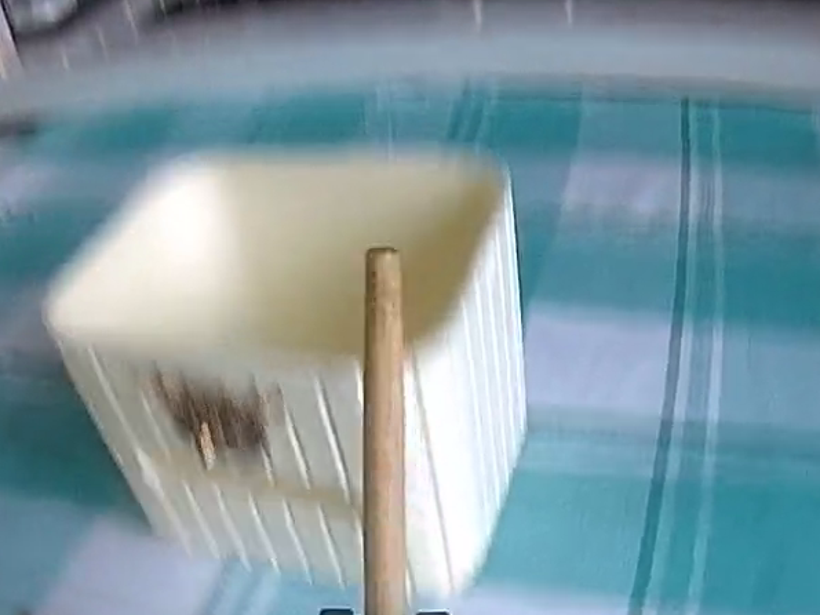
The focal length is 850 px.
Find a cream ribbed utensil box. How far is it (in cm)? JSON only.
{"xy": [214, 454], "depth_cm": 30.7}
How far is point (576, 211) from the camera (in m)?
0.52
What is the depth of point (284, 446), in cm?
29.0
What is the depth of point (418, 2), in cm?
70.8
